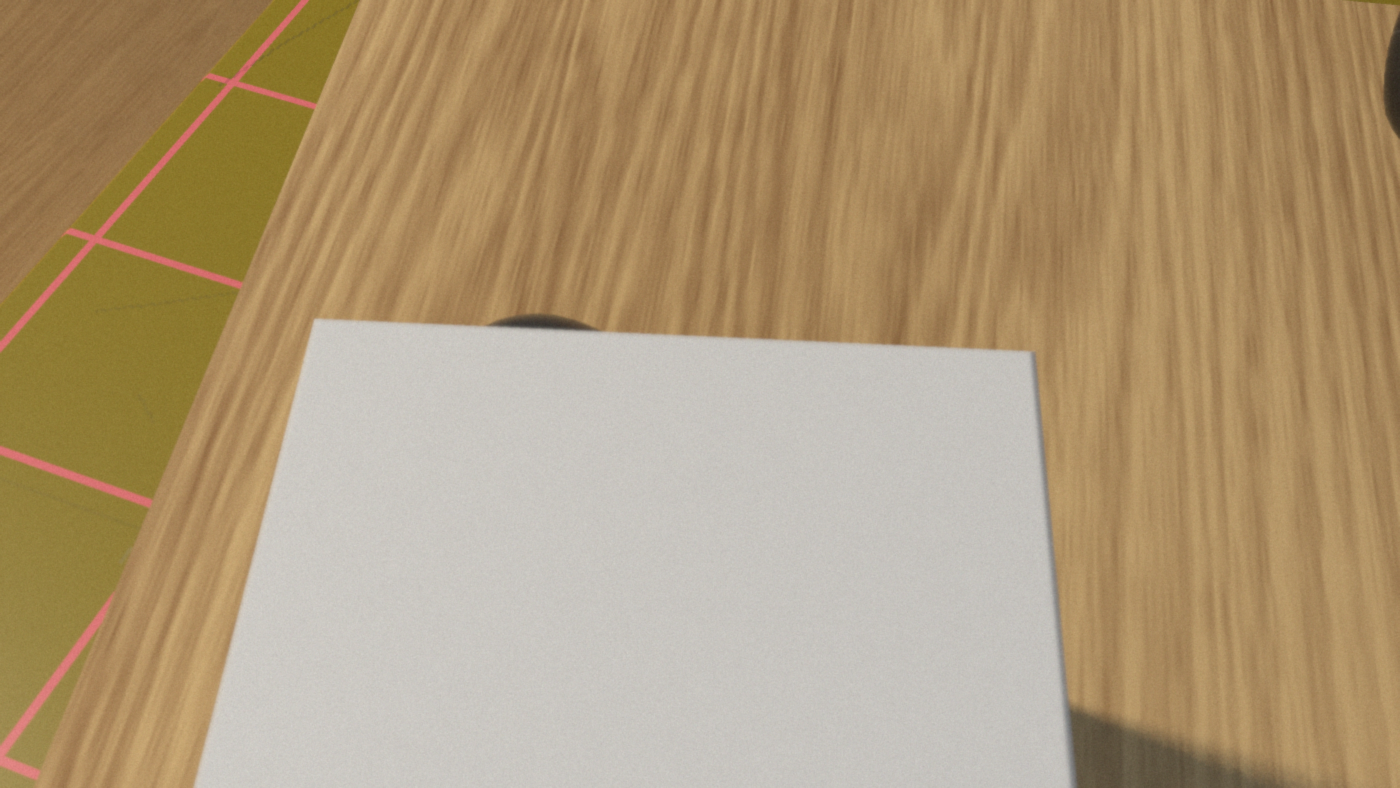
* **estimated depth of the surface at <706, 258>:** 34.6 cm
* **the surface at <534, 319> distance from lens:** 28.4 cm
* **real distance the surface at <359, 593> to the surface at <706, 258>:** 15.6 cm
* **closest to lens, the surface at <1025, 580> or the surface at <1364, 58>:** The surface at <1025, 580>
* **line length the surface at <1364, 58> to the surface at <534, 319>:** 20.8 cm
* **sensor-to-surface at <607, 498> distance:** 21.2 cm
